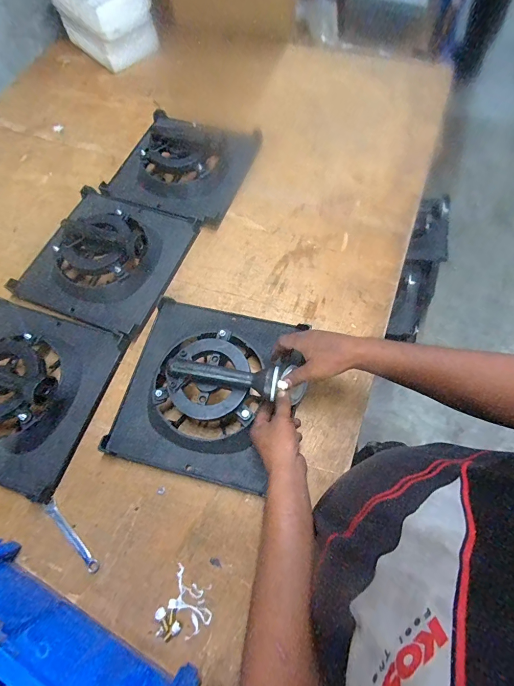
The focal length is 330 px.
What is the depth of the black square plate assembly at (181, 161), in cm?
75.6
